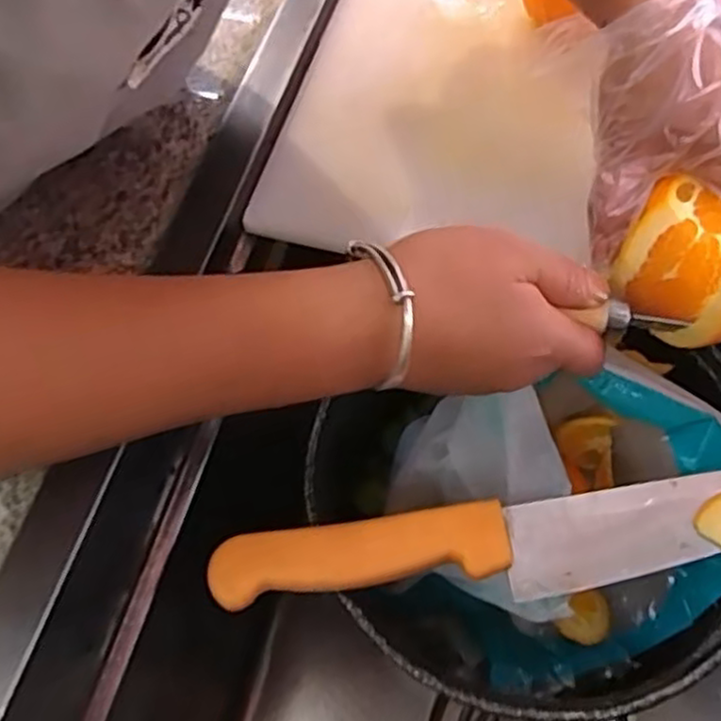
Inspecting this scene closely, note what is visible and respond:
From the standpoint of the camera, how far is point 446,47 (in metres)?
0.427

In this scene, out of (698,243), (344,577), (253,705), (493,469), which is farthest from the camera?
(253,705)

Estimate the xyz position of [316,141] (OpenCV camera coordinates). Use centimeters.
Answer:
(-2.0, -11.3, 38.2)

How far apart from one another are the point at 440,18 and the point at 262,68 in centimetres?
12.6

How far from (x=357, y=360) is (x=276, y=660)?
263mm

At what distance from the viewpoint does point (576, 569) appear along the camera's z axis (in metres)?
0.312

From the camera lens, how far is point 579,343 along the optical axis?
0.286 metres

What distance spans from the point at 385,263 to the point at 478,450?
0.524ft

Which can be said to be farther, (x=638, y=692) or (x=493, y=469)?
(x=493, y=469)

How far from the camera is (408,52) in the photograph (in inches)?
16.62

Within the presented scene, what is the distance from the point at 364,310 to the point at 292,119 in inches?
6.87

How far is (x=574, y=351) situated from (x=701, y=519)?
0.361 ft

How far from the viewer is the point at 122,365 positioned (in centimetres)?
25.4

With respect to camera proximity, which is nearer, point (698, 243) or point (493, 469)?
point (698, 243)

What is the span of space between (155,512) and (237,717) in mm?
165

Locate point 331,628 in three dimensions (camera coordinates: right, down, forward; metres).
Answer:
(-0.014, 0.167, 0.466)

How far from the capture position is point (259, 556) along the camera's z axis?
318 mm

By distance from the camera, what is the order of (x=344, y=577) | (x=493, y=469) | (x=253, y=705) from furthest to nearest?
(x=253, y=705) > (x=493, y=469) > (x=344, y=577)

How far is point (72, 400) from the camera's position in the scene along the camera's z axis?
0.828 ft

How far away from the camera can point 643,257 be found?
290mm

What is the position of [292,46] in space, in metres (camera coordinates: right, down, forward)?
(-0.033, -0.168, 0.397)

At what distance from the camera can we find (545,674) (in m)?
0.369

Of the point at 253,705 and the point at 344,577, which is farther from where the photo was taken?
the point at 253,705
